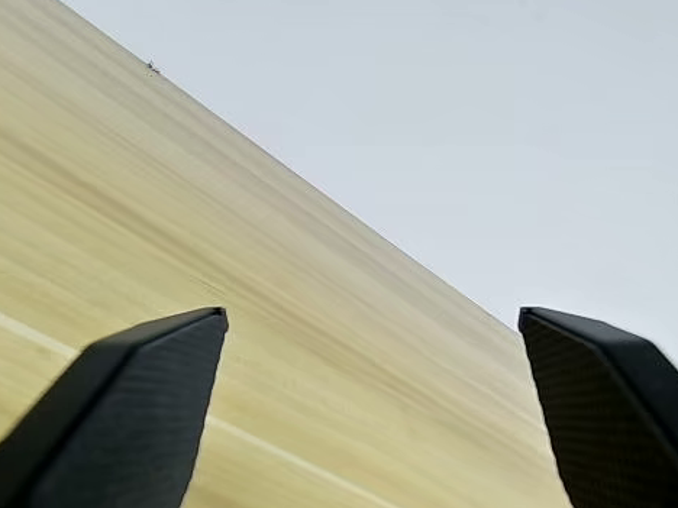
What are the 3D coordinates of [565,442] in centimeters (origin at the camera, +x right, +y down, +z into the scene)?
(4.2, 3.5, 7.6)

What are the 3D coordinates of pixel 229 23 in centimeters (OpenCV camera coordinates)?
(-14.0, -29.9, 60.4)

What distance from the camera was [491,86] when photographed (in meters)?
0.609

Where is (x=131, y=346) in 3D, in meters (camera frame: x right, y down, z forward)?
(-0.032, 0.014, 0.070)

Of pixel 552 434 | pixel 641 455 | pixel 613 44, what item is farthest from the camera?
pixel 613 44

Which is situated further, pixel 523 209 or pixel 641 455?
pixel 523 209

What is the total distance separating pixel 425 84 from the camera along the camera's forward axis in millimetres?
615

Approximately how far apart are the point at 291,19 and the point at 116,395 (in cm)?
62.8

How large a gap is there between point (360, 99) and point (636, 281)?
1.700 feet

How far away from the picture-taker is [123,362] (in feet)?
0.219

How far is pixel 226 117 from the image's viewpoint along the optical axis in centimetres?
64.0

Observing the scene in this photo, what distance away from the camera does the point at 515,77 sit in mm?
603

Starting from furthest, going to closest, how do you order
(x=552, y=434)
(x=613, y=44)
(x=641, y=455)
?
(x=613, y=44) > (x=552, y=434) > (x=641, y=455)

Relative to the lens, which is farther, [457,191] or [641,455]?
[457,191]

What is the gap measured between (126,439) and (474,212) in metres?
0.651

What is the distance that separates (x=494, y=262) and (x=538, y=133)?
20.0 centimetres

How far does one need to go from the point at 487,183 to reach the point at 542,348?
0.607 meters

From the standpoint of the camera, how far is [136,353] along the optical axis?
0.068m

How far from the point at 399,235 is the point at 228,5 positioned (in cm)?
38.2

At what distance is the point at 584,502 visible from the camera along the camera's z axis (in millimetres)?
69

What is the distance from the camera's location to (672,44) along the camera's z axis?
1.896 feet

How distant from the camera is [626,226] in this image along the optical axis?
2.129 feet

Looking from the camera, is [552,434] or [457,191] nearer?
[552,434]
